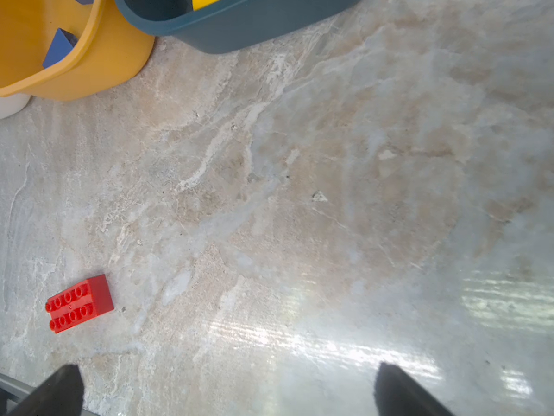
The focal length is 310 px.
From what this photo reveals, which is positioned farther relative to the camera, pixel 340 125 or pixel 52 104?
pixel 52 104

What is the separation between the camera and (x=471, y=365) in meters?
0.17

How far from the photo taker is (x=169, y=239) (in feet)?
0.78

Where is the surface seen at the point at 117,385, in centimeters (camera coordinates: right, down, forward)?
(-14.2, 14.7, 26.0)

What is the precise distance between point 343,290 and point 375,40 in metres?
0.14

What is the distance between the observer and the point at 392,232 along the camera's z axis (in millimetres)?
185

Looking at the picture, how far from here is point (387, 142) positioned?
185 mm

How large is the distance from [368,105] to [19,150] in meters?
0.36

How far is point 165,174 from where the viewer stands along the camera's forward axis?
0.781 feet

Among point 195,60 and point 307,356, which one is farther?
point 195,60

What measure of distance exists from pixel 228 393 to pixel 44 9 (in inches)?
14.42

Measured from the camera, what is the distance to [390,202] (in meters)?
0.18

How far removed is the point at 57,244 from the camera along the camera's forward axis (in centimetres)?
28.7

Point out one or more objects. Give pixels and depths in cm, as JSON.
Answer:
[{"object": "table", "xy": [288, 168], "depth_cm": 20.4}]

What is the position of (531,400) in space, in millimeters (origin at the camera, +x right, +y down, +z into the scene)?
(117, 84, 167)

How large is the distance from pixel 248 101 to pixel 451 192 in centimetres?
12.9

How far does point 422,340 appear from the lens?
0.596ft

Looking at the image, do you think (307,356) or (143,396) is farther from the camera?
(143,396)
